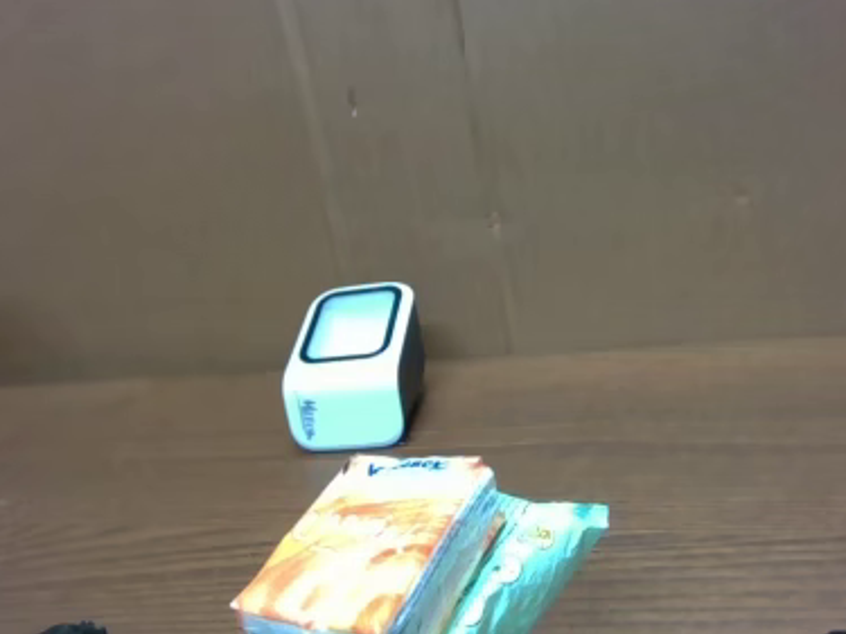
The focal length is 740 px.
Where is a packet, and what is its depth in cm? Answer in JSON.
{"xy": [353, 594], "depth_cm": 19.4}
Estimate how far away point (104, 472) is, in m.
0.58
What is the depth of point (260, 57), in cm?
59.1
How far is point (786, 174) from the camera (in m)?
0.52
